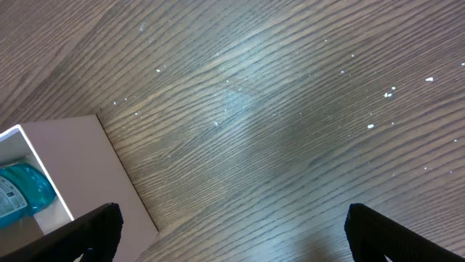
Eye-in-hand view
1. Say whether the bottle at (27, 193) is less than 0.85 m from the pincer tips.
Yes
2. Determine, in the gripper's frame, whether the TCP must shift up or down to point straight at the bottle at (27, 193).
Down
